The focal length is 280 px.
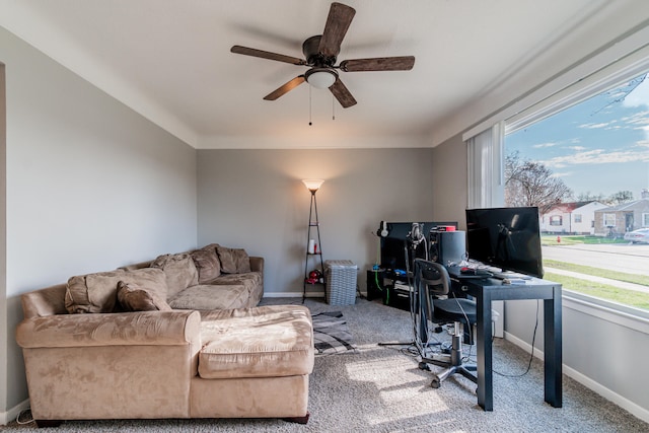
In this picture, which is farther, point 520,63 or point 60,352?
point 520,63

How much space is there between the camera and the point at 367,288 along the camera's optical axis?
4.37 metres

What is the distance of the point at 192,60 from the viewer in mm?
2371

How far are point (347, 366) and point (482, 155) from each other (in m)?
2.72

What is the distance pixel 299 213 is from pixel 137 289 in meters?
2.85

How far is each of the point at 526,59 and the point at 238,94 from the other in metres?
2.73

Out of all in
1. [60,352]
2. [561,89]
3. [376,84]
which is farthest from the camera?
[376,84]

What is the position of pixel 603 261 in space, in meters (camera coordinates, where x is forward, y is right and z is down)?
(2.04, 2.05, 0.33)

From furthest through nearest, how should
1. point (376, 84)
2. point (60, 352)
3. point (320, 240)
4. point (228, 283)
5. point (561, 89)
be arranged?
point (320, 240) > point (228, 283) > point (376, 84) > point (561, 89) > point (60, 352)

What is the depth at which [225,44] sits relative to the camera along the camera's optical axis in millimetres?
2156

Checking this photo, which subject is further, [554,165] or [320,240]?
[320,240]

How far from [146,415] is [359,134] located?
408 cm

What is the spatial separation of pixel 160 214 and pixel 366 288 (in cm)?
316

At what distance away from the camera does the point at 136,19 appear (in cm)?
189

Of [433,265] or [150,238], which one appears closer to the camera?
[433,265]

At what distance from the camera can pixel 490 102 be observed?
3047mm

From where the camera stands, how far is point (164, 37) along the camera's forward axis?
2064 millimetres

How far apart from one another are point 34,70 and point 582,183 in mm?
4080

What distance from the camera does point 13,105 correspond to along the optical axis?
5.70ft

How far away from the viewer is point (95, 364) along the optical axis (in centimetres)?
160

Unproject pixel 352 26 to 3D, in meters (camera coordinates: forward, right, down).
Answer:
(1.97, 0.20, -1.34)

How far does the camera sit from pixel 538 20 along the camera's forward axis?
1.89 m

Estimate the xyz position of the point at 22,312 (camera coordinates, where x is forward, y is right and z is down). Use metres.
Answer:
(1.78, -1.93, 0.62)
